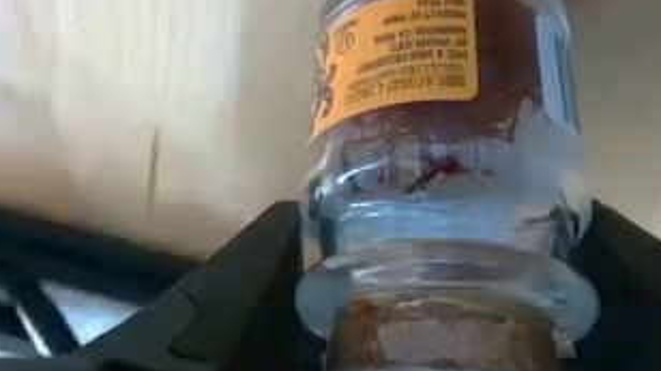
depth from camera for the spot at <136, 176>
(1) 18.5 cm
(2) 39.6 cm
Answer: 1
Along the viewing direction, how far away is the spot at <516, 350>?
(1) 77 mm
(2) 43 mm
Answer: 1
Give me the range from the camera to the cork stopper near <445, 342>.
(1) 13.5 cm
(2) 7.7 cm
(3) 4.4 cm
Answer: 2
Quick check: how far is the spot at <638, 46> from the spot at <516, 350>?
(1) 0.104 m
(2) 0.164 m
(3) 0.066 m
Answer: 3
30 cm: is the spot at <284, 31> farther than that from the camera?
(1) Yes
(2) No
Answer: 2
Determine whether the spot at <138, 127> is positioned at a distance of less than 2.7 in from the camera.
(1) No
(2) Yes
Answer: 1
